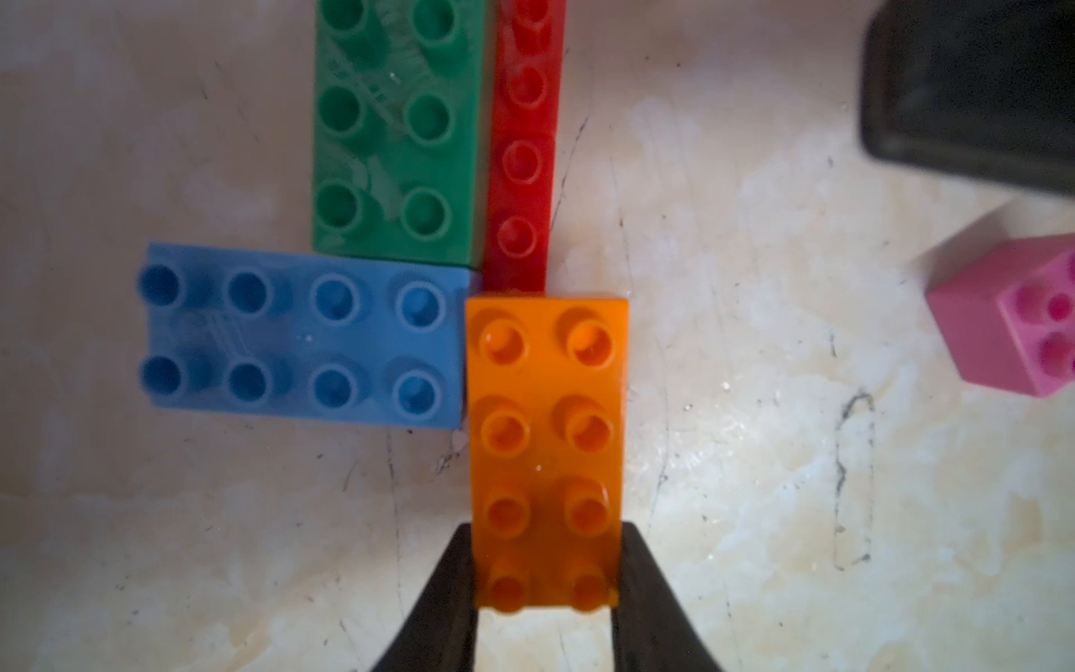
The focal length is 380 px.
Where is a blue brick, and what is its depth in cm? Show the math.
Pixel: (281, 334)
Opposite edges: (148, 324), (464, 349)
Size in the image = √((464 - 148)² + (349 - 324)²) = 317 px
Physical size ≈ 6.2 cm
Distance from the camera = focal length × physical size / size in the image = 380 × 6.2 / 317 = 7.4 cm
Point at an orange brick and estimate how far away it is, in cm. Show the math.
Pixel: (546, 348)
Opposite edges: (547, 298), (547, 605)
Size in the image = 605 - 298 = 307 px
Physical size ≈ 6.1 cm
Distance from the camera = focal length × physical size / size in the image = 380 × 6.1 / 307 = 7.6 cm
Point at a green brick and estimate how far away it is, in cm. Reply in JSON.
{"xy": [405, 54], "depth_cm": 7.2}
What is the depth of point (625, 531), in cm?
8.9
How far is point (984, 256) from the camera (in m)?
0.12
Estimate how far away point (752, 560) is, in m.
0.12
